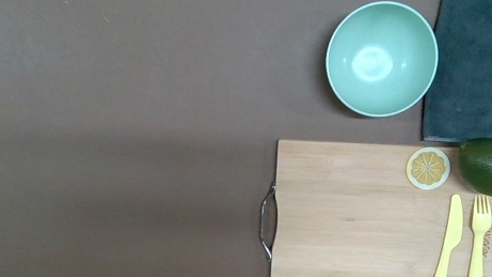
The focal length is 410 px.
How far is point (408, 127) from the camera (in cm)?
56.1
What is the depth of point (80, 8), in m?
0.543
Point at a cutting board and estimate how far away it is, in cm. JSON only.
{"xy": [359, 239], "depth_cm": 58.7}
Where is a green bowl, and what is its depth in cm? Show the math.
Location: (382, 50)
Endpoints: (382, 1), (382, 116)
Apparent span = 116 - 1 = 115 px
Actual span ~ 13.6 cm
Distance from the camera = focal length * actual span / apparent span = 410 * 13.6 / 115 = 48.5 cm
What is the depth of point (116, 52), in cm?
55.4
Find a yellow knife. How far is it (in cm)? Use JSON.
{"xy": [454, 228], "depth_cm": 57.7}
